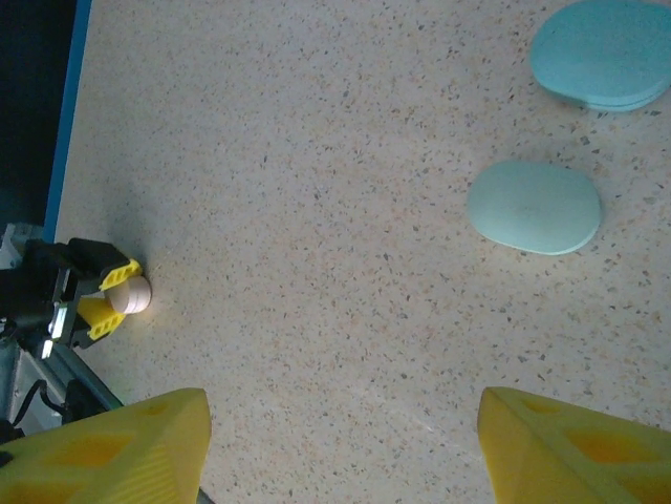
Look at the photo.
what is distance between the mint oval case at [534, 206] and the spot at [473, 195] 2.9 centimeters
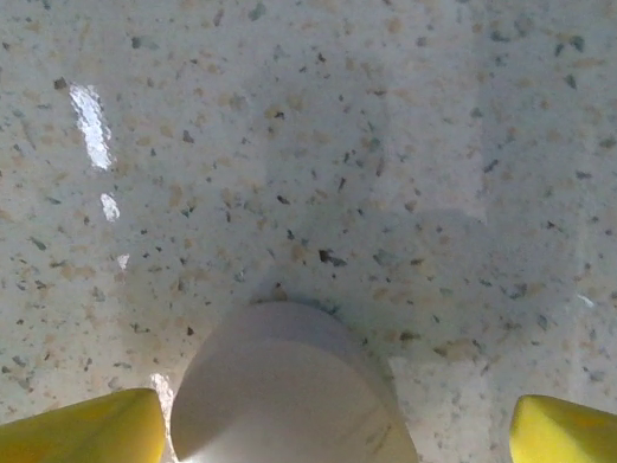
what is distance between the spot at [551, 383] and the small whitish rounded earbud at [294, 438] 6.7 centimeters
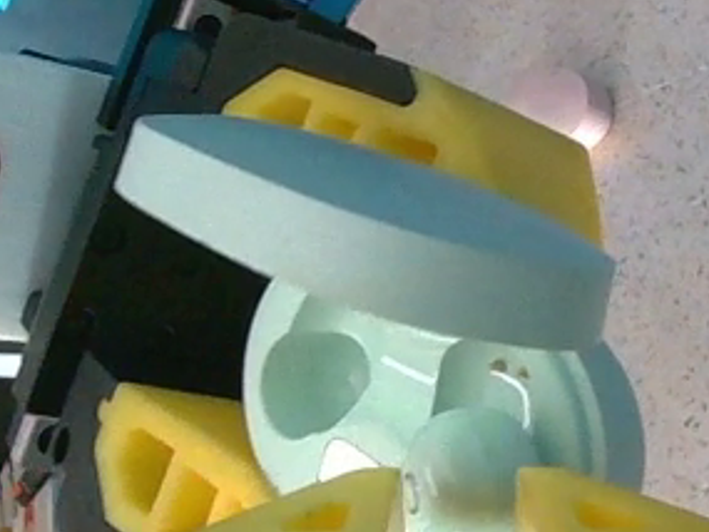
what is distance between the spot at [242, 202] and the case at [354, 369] 4.8 centimeters
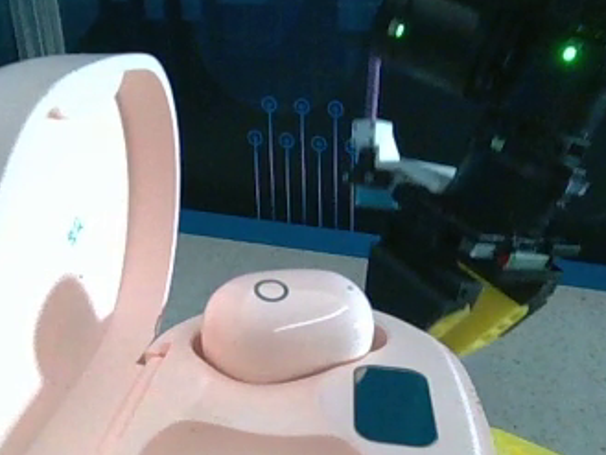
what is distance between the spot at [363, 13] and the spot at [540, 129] 37.3 centimeters
